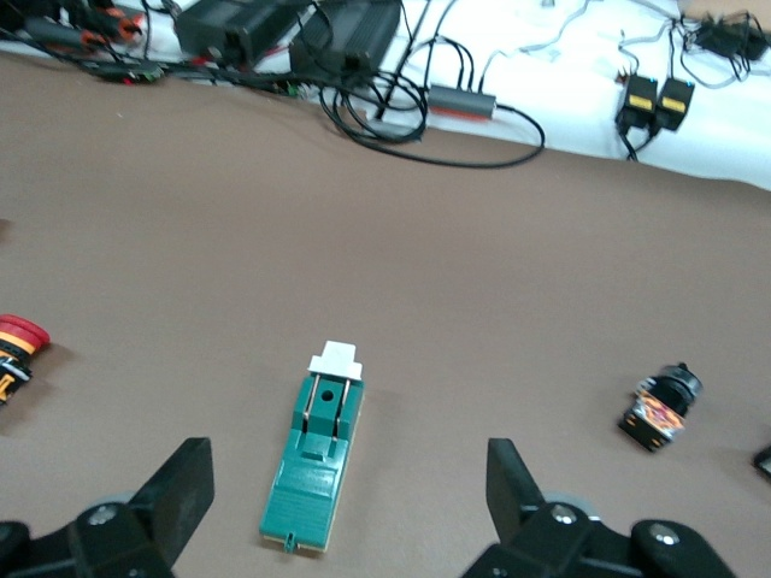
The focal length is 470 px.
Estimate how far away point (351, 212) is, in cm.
51.7
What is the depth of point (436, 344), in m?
0.42
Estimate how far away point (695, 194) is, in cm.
57.8
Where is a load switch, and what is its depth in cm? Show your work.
Location: (316, 463)
Edges: (289, 552), (339, 344)
Size in the image = √((339 − 289)² + (552 − 344)²) = 214 px
Actual size ≈ 14.1 cm
Distance = focal length × actual size ÷ size in the image = 470 × 14.1 ÷ 214 = 31.0 cm
